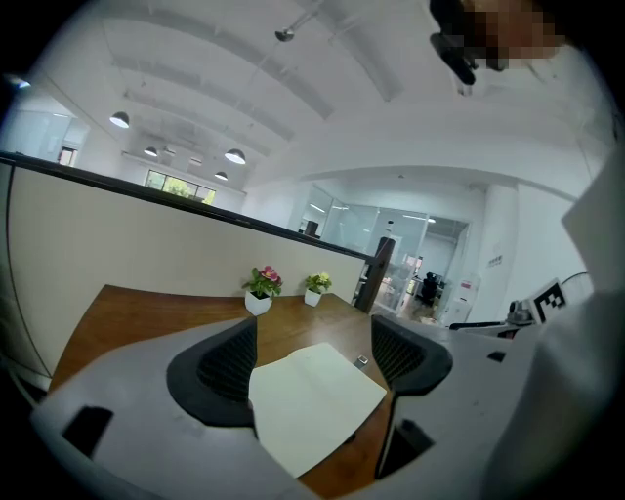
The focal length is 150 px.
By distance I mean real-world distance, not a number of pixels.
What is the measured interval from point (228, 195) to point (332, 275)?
5325mm

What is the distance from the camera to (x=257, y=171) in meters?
4.61

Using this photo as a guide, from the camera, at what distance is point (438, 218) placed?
2686 millimetres

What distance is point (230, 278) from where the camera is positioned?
0.45 m

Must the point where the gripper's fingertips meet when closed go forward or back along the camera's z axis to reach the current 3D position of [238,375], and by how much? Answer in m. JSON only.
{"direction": "back", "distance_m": 0.052}

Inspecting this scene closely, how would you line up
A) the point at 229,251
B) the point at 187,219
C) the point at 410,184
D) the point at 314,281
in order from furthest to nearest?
the point at 410,184
the point at 314,281
the point at 229,251
the point at 187,219

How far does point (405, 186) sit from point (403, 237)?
4.111ft

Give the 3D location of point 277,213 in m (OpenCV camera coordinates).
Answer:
(-0.953, -0.835, 3.546)

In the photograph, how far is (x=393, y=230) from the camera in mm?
3343

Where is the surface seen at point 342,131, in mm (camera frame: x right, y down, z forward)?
(486, -2147, 2293)

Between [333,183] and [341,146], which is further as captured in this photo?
[333,183]

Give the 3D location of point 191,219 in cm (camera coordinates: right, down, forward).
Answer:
(-34.5, -7.7, 33.4)

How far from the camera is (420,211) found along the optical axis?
2830 mm

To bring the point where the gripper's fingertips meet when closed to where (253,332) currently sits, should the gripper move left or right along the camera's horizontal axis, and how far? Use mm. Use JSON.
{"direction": "left", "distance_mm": 47}

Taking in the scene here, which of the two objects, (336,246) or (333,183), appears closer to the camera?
(336,246)

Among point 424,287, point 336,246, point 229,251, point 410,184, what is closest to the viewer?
point 229,251

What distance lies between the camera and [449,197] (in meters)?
2.39

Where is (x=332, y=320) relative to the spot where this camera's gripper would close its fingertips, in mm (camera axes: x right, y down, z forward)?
(57, 238, 428)

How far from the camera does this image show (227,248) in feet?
1.39

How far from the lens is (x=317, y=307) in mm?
620

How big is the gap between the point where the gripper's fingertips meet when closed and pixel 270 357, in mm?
287

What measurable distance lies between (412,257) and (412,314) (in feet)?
4.45

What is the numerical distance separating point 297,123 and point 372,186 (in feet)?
8.18

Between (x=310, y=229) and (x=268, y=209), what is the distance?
2.03 metres

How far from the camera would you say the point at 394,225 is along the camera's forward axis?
3.35m

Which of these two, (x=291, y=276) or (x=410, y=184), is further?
(x=410, y=184)

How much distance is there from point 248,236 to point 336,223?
4.14 metres
